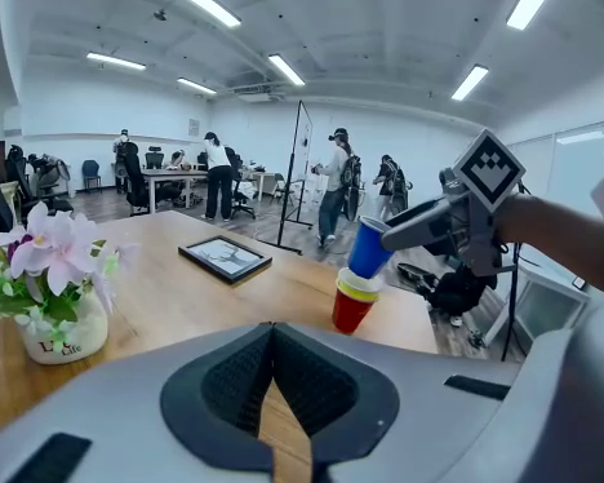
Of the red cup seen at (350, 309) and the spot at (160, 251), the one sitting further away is the spot at (160, 251).
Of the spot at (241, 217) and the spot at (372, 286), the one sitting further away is the spot at (241, 217).
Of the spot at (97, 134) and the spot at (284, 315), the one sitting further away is the spot at (97, 134).
